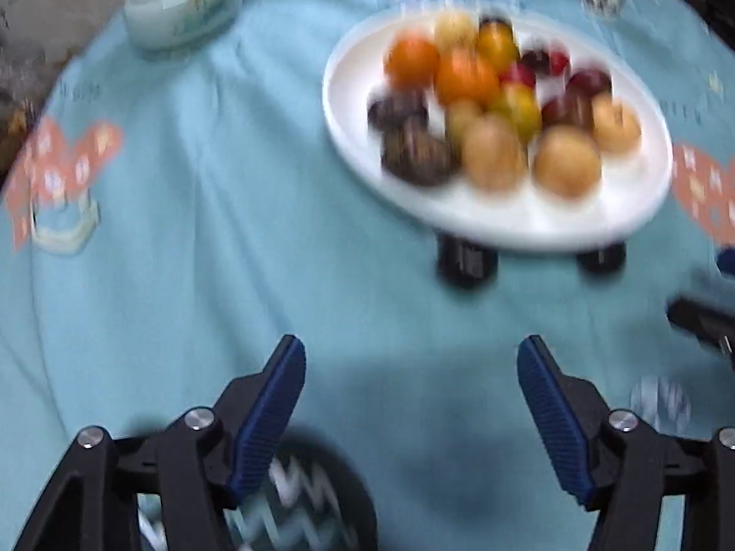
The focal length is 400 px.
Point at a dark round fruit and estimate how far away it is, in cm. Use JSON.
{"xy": [393, 110], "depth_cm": 24.8}
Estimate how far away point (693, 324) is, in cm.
14.5
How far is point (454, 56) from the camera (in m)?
0.258
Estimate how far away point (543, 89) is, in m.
0.293
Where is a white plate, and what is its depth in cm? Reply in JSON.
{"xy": [534, 222], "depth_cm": 23.2}
